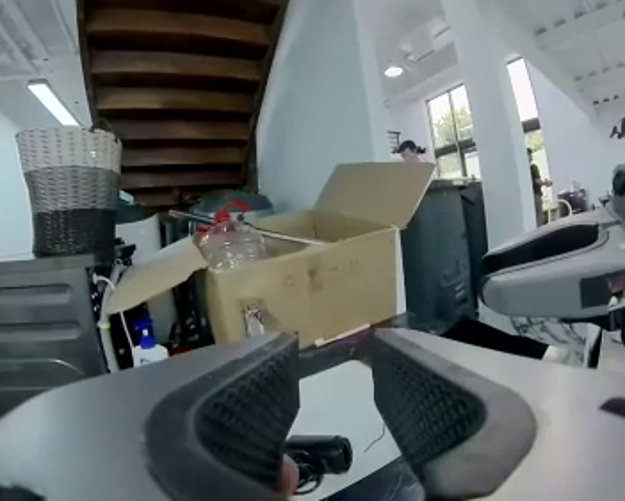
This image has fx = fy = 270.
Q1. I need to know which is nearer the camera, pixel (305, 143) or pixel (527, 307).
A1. Pixel (527, 307)

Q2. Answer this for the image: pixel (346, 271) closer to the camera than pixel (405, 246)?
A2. Yes

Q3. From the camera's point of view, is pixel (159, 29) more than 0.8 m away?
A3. Yes

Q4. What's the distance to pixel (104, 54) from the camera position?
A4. 1.22 m

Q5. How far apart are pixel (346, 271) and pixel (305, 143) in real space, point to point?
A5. 1.15 m

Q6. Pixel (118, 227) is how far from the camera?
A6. 1.29 m

